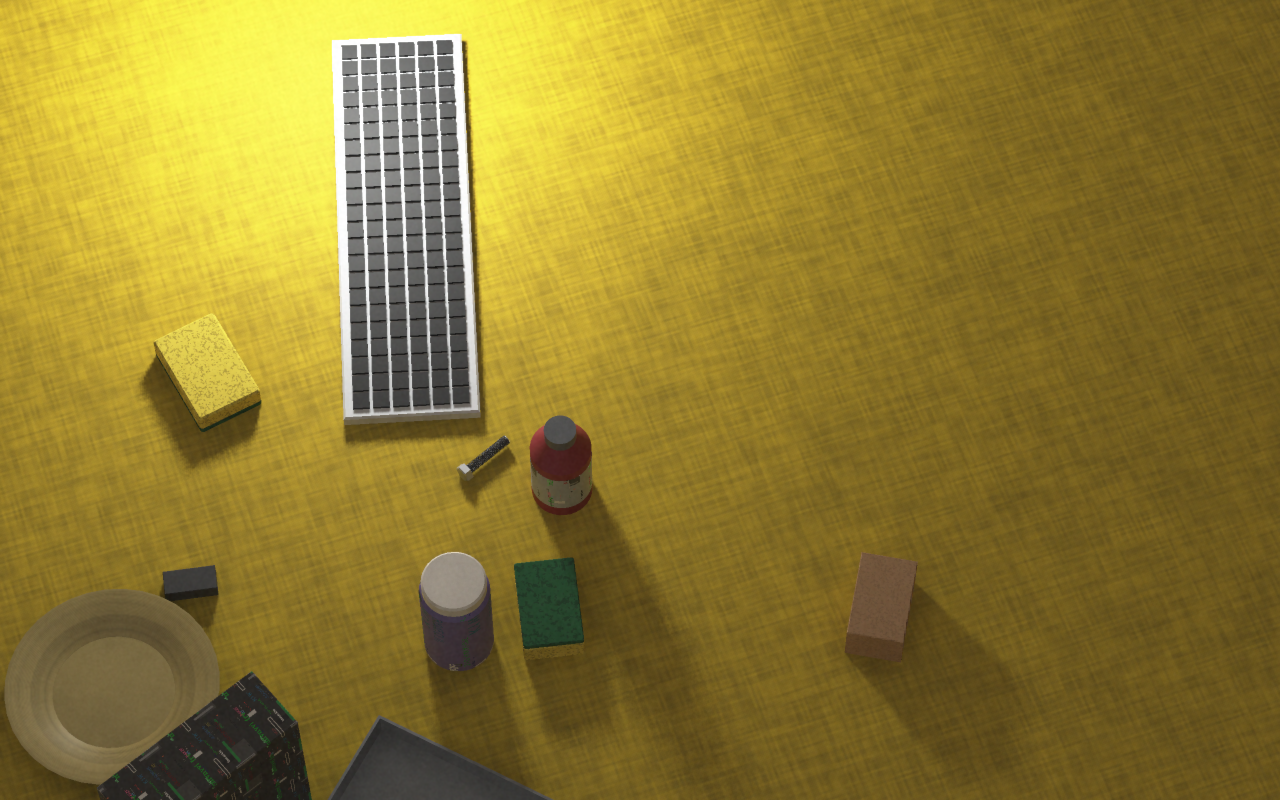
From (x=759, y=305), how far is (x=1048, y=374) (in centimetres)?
28.7

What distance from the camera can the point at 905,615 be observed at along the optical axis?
3635mm

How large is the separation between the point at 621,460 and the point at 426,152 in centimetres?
38.8

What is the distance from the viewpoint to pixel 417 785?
3598mm

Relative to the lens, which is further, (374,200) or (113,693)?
(374,200)

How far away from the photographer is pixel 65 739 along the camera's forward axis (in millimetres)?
3615

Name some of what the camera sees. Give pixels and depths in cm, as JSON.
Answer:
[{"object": "box", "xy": [881, 607], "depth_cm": 363.9}, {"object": "block", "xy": [190, 583], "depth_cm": 368.1}]

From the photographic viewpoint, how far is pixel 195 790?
337.6 centimetres

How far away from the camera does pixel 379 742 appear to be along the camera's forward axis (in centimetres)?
361.8

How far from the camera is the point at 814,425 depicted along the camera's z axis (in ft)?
12.402

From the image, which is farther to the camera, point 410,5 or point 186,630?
point 410,5

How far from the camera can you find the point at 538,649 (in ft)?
11.948

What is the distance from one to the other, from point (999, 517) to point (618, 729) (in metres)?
0.419

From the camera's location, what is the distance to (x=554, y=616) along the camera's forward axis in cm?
364.9

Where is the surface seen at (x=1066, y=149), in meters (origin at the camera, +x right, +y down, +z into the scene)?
(0.423, -0.248, 3.930)

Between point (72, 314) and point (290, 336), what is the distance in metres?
0.213

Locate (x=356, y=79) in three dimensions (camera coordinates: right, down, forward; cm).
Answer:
(-28.2, -31.9, 394.9)
